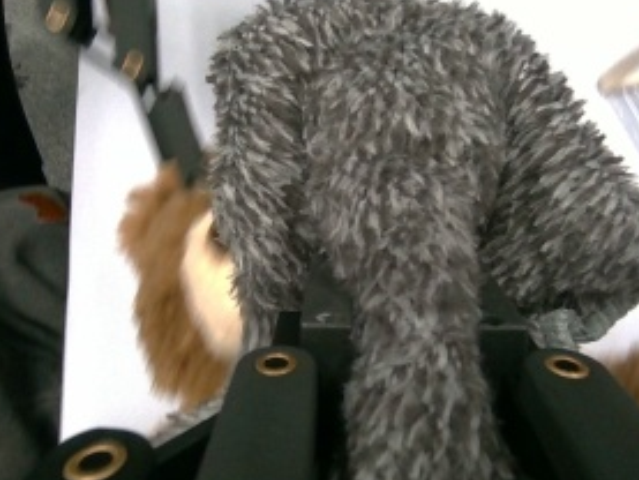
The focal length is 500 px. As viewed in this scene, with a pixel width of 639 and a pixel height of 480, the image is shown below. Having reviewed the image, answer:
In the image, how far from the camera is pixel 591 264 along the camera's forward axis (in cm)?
8.9

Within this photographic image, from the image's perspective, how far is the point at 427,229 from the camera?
78mm

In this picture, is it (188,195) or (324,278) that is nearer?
(324,278)

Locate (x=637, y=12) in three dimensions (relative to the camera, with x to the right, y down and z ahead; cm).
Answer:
(21.5, -15.4, 32.9)

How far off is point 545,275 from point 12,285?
1.080 ft

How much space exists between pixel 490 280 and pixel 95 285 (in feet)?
0.651

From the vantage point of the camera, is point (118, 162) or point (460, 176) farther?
point (118, 162)

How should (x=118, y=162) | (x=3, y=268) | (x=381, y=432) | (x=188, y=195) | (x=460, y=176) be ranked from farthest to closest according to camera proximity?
(x=3, y=268) > (x=118, y=162) > (x=188, y=195) > (x=460, y=176) > (x=381, y=432)

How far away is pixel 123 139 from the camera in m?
0.276

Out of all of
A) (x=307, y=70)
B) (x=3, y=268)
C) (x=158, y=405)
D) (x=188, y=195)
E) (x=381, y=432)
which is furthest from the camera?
(x=3, y=268)

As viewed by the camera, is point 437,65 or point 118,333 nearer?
point 437,65

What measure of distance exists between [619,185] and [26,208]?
14.74 inches

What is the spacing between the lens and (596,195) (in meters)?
0.088

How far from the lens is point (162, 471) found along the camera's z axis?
0.064 m

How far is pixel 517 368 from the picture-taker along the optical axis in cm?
7.4

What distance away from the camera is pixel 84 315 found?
8.94 inches

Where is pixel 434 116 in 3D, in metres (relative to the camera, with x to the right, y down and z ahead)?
(0.021, -0.022, 0.089)

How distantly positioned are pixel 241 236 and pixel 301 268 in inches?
0.50

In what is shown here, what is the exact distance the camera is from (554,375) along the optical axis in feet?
0.218

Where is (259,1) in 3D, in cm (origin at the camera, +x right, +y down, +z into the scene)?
(-3.9, -15.6, 33.1)

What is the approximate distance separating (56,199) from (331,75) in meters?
0.346

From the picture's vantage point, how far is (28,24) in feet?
4.407

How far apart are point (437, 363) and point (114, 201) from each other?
8.92 inches
